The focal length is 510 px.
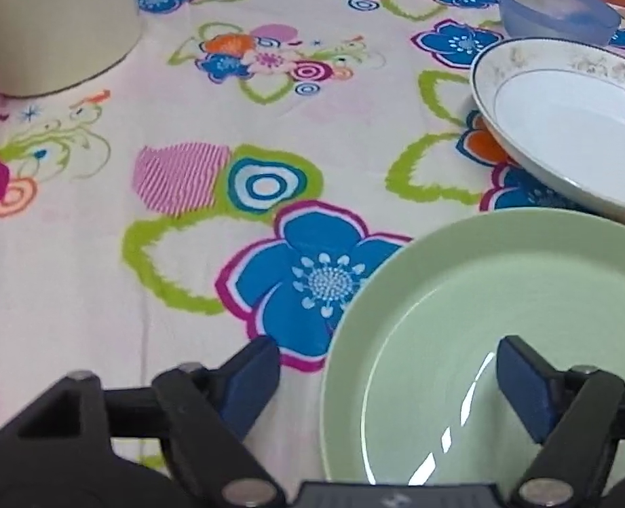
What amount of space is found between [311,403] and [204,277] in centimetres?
7.2

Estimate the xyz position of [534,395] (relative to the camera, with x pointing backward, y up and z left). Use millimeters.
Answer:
(-114, -36, -54)

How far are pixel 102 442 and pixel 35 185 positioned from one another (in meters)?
0.22

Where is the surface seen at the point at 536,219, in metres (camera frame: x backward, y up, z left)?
(-0.182, 0.013, -0.086)

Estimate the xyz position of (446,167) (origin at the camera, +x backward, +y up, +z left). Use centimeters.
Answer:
(-25.2, 4.5, -6.9)

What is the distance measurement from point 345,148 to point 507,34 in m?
0.21

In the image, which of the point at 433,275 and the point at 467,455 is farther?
the point at 433,275

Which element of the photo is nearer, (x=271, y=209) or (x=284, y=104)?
(x=271, y=209)

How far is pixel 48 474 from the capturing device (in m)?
0.06

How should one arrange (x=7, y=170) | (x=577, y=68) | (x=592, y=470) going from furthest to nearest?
(x=577, y=68) → (x=7, y=170) → (x=592, y=470)

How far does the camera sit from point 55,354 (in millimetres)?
183

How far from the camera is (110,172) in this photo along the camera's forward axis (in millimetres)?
252

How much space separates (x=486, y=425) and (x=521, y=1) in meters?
0.35

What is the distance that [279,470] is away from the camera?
15.5cm

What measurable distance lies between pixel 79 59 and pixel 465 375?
1.019ft

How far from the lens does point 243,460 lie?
0.235ft

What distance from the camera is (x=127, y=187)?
0.24 m

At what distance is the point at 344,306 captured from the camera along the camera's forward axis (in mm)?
198

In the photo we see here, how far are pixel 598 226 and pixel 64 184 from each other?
258 mm

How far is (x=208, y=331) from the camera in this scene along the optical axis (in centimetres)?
19.1

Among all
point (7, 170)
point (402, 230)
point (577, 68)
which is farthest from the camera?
point (577, 68)

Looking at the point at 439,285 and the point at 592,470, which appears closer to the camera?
the point at 592,470

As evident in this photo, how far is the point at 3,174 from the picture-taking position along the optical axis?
254 millimetres
